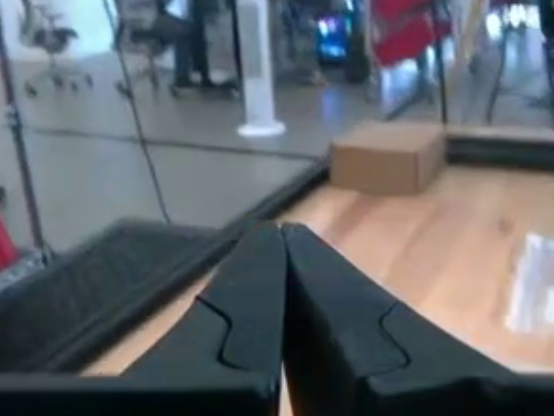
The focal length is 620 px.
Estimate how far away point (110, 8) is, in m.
4.629
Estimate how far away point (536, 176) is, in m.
0.683
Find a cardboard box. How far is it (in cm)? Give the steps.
Location: (388, 154)
Edge pixels: (331, 158), (443, 158)
Apparent size = 443 − 331 = 112 px
Real size ≈ 13.0 cm
Distance = focal length × real size ÷ apparent size = 620 × 13.0 ÷ 112 = 72.0 cm
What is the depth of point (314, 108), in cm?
414.5
